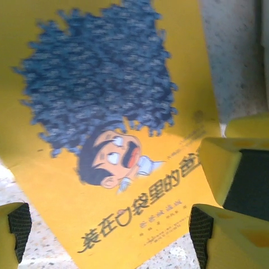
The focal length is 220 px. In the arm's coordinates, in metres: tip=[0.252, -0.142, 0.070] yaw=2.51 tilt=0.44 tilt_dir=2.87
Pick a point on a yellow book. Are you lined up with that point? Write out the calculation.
Yellow book: at (94, 112)
Where the gripper would land: (75, 163)
Error right in the picture ≈ 0.014 m
Error up in the picture ≈ 0.032 m
Picture right, in the arm's axes = (cos(yaw), sin(yaw)) = (cos(2.51), sin(2.51)) = (-0.807, 0.590)
Picture up, in the arm's axes = (-sin(yaw), cos(yaw)) = (-0.590, -0.807)
Move = error right × picture right + error up × picture up = 0.014 × (-0.807, 0.590) + 0.032 × (-0.590, -0.807) = (-0.030, -0.018) m
Target = tip + move = (0.252, -0.142) + (-0.030, -0.018) = (0.222, -0.160) m
Distance to move = √((-0.030)² + (-0.018)²) = 0.035 m
Lined up (within 0.02 m)? 0.035 ≥ 0.02, so no
